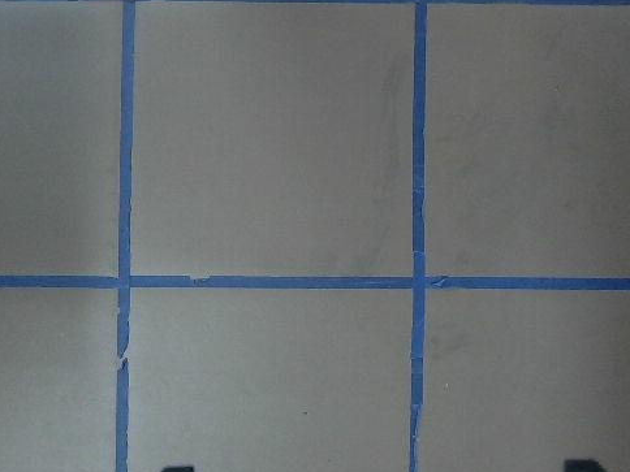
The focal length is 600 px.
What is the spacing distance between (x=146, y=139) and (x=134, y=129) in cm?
1.3

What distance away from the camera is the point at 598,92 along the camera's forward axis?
50.4 centimetres

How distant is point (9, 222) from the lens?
0.504 metres

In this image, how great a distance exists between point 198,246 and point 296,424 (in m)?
0.168

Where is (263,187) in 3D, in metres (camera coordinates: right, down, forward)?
(-0.042, -0.040, 0.503)

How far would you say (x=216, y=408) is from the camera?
494mm

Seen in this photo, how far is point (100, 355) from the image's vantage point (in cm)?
49.7

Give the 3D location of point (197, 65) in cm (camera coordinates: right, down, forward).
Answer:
(-9.7, -14.1, 50.9)

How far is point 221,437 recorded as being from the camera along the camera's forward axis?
1.616 ft

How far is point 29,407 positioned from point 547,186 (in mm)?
465

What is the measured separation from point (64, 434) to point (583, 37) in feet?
1.778

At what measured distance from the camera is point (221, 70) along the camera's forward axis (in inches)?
20.03

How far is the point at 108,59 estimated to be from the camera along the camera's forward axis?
0.510 m

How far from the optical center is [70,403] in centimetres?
49.5

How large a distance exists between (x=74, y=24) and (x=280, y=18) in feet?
0.559

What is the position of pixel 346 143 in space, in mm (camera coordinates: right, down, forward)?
(27, -76, 504)

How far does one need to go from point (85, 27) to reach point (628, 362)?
0.529 metres

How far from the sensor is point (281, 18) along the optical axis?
51.0 centimetres
